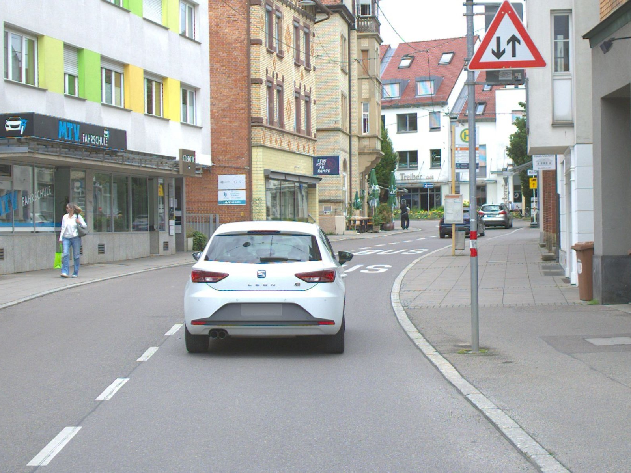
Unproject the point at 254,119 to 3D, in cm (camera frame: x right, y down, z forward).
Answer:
(-256, -486, 5642)

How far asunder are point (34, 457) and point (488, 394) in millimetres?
4458

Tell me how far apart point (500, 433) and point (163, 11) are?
35.8 metres

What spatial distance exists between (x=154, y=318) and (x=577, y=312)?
241 inches

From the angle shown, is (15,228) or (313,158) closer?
(15,228)

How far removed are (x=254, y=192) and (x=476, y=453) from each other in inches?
1885

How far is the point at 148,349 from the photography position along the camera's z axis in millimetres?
15403

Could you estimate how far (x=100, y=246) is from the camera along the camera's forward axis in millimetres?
37696

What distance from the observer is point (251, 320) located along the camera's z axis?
44.7ft

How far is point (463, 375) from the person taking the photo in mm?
12931

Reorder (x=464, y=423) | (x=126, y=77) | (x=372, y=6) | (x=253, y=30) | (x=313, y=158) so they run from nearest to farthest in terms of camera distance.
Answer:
(x=464, y=423), (x=126, y=77), (x=253, y=30), (x=313, y=158), (x=372, y=6)

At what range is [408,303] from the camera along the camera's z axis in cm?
2281

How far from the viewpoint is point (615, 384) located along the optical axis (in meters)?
11.8

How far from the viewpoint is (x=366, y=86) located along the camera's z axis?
7621 centimetres

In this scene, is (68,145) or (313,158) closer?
(68,145)

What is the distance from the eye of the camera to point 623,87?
19978 millimetres

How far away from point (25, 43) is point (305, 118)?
29.2 metres

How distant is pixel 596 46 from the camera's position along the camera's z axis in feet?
82.2

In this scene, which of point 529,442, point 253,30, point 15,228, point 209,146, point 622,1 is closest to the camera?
point 529,442

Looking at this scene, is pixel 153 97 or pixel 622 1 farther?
pixel 153 97

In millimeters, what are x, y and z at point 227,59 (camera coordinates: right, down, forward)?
(-3681, -7380, 56628)

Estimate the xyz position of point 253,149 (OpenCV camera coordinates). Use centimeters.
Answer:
(-257, -362, 5643)

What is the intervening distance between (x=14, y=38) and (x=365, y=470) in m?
25.8
